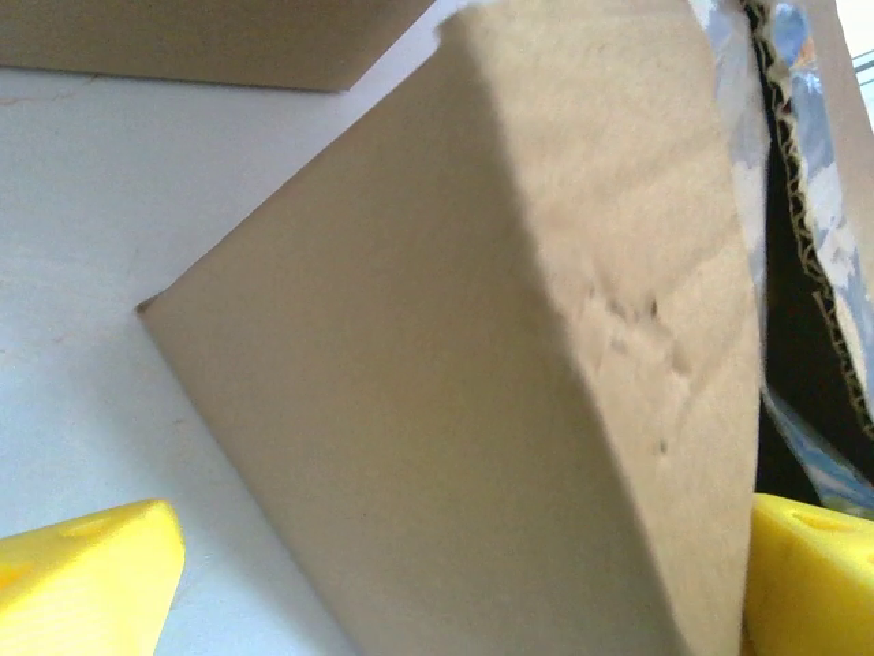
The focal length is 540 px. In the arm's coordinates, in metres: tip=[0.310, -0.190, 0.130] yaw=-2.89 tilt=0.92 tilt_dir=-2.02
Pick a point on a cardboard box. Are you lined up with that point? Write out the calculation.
Cardboard box: pixel (292, 44)
Spot straight below the gripper: (226, 485)
Offset right in the picture ~ -0.002 m
Offset up in the picture ~ 0.146 m
Picture right, in the arm's axes = (cos(yaw), sin(yaw)) = (cos(-2.89), sin(-2.89)) = (-0.969, -0.249)
Picture up, in the arm's axes = (-sin(yaw), cos(yaw)) = (0.249, -0.969)
Move = offset right * picture right + offset up * picture up = -0.002 * (-0.969, -0.249) + 0.146 * (0.249, -0.969) = (0.038, -0.141) m
Target = tip + move = (0.310, -0.190) + (0.038, -0.141) = (0.348, -0.331) m
Distance to move = sqrt(0.038**2 + (-0.141)**2) = 0.146 m
Lined up (within 0.02 m)? 0.146 >= 0.02, so no
